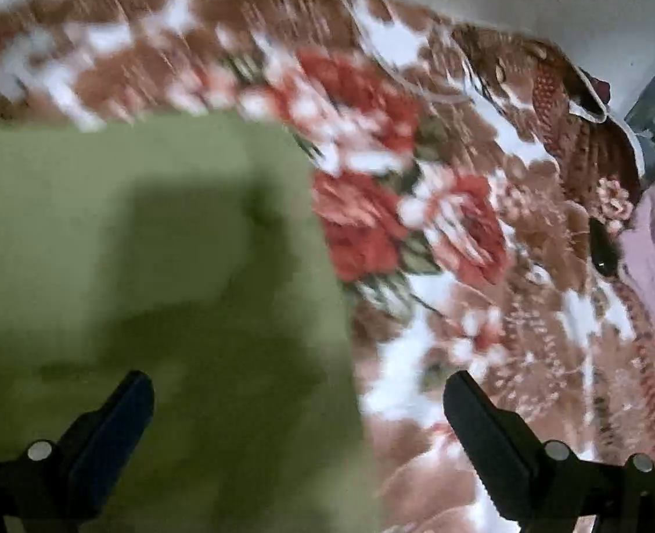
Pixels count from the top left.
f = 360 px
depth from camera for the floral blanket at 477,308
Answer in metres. Roughly 0.27 metres.
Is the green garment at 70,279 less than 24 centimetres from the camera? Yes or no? Yes.
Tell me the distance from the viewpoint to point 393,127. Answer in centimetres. Roughly 35 centimetres.
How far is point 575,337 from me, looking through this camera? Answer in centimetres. Roughly 30 centimetres.
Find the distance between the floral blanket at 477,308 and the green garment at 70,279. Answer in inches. Roughly 11 inches.
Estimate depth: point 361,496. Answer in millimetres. Roughly 115 millimetres.
